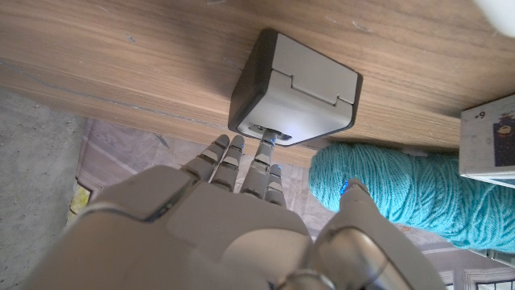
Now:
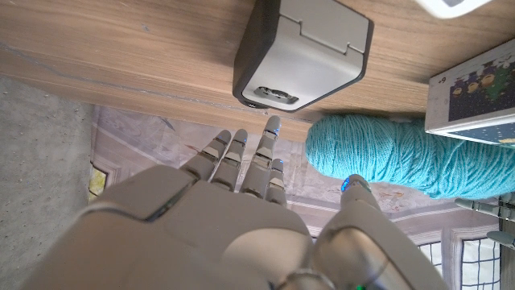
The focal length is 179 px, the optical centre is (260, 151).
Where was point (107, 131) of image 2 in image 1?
[97, 146]
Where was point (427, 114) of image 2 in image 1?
[462, 154]
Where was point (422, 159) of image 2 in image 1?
[446, 202]
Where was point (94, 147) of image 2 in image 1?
[81, 162]
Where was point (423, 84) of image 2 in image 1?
[451, 118]
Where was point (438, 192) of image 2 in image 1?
[466, 242]
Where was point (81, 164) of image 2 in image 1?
[66, 179]
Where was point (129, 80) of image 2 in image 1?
[119, 94]
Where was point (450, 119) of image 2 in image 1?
[497, 164]
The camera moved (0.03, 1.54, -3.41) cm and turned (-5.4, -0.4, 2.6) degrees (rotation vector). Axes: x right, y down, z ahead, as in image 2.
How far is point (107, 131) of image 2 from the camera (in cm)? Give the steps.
Same point in image 1: (97, 146)
Lens distortion: small
Without the rotation = (97, 146) rotated by (5.4, 0.4, -2.6) degrees = (98, 137)
Disparity in x = 98 - 107 = -9 px, too small to triangulate
Estimated depth ≈ 61.6 cm
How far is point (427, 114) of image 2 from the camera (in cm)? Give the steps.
Same point in image 1: (462, 154)
Lens distortion: small
Without the rotation = (462, 154) rotated by (5.4, 0.4, -2.6) degrees = (465, 128)
Disparity in x = 465 - 427 = 38 px
Pixels from centre = 465 - 260 = 205 px
Depth = (focal length * move right - pixels from centre * move ahead) / disparity = (179 * 0.03 - 205 * (-3.41)) / 38 = (5.37 - (-699.05)) / 38 = 704.42 / 38 = 18.5 cm
